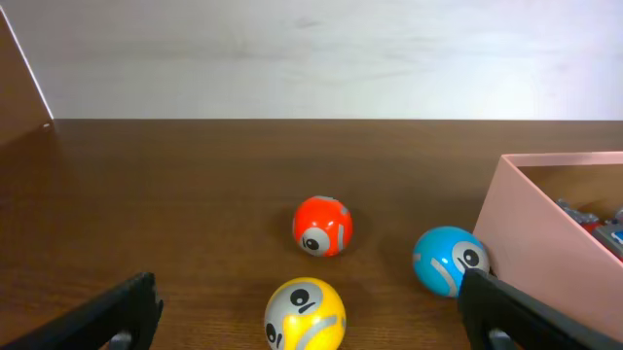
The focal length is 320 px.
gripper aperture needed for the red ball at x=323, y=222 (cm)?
5.5cm
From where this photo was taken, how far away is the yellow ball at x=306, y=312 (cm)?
20.3cm
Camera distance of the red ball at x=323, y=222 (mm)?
290mm
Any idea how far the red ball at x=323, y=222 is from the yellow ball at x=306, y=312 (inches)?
3.9in
